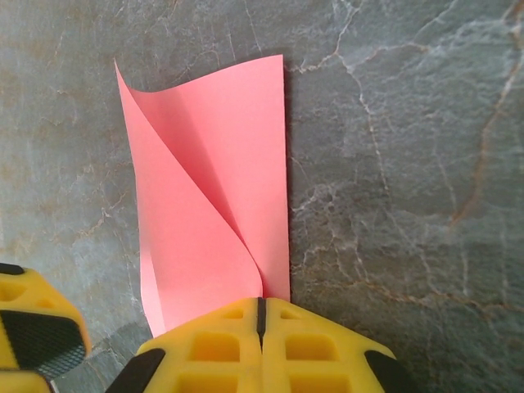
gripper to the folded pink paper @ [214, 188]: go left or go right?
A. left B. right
A. left
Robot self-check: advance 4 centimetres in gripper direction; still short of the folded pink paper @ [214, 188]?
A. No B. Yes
A. No
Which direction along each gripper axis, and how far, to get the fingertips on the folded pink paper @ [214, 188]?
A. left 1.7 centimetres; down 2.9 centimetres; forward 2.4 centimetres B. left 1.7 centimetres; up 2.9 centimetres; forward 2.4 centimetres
B. left 1.7 centimetres; up 2.9 centimetres; forward 2.4 centimetres
